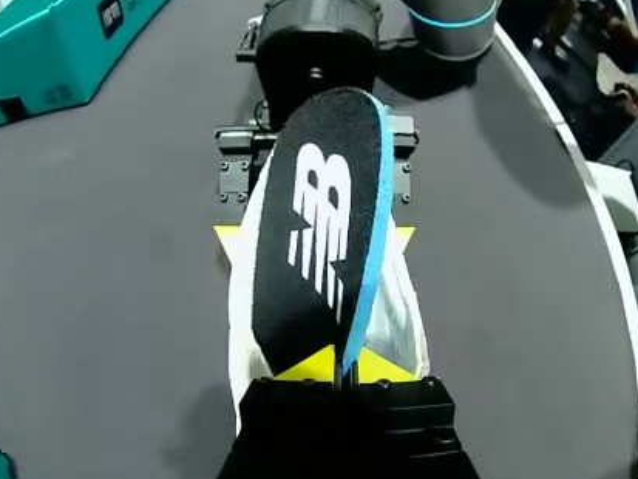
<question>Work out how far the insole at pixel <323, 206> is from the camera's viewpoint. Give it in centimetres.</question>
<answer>I'd estimate 12 cm.</answer>
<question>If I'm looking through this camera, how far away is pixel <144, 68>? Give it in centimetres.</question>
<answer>Maybe 34 cm.</answer>
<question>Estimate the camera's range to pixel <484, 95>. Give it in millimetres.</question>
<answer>350 mm.</answer>
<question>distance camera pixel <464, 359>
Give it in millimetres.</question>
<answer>It's roughly 212 mm from the lens.</answer>
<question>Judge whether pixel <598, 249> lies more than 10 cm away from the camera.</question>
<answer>Yes</answer>
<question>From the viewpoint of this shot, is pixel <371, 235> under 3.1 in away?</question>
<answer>No</answer>
